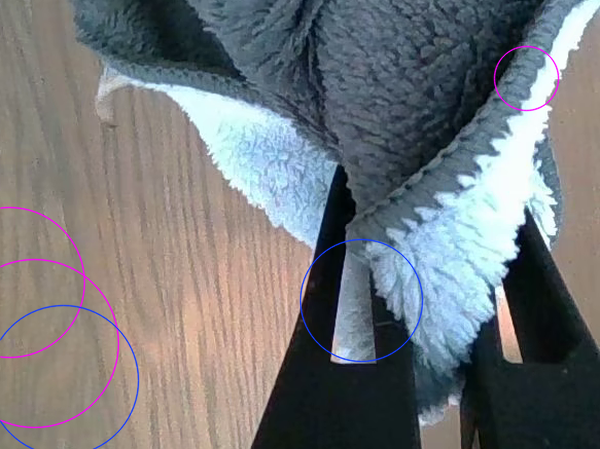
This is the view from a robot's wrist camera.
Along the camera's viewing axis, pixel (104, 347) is 444 millimetres out.
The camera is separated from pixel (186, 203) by 394 millimetres.
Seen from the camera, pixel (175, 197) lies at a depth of 392 millimetres.
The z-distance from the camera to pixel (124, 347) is 444 millimetres.
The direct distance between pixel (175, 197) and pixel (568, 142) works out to 227 millimetres.
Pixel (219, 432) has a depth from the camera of 480 millimetres.
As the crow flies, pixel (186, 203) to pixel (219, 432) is 178 millimetres.
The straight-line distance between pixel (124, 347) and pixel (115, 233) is 84 millimetres.
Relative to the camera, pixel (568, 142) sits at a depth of 372 millimetres.
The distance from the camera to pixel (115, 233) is 403 millimetres.
